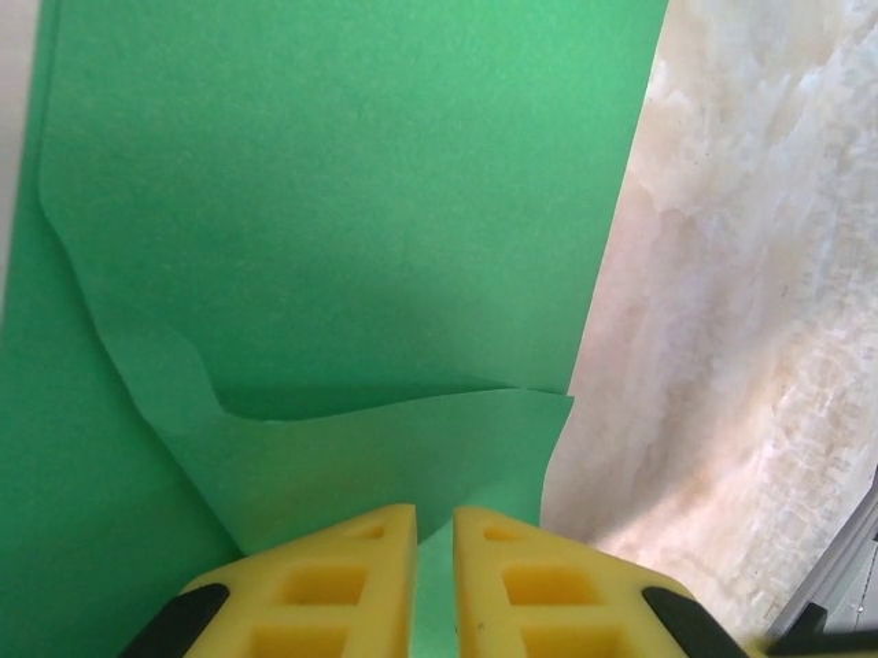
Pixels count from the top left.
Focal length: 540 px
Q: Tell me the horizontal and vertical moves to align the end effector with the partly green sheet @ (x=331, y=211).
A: 1.4 cm to the left and 5.5 cm up to line up with the partly green sheet @ (x=331, y=211).
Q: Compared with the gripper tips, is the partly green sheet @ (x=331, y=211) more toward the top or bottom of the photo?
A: The partly green sheet @ (x=331, y=211) is nearer the top of the photo than the gripper tips.
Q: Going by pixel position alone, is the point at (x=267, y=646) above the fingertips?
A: No.
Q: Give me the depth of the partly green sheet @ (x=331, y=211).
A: That's 7.0 cm.
